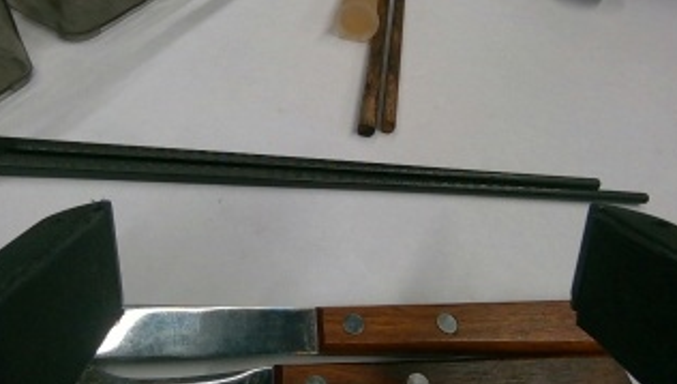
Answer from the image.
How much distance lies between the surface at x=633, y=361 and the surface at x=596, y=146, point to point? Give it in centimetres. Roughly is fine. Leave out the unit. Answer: 15
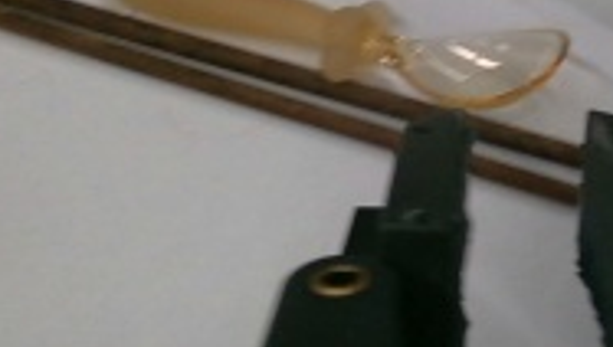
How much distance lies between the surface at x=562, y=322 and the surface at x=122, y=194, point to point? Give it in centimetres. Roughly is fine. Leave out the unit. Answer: 11
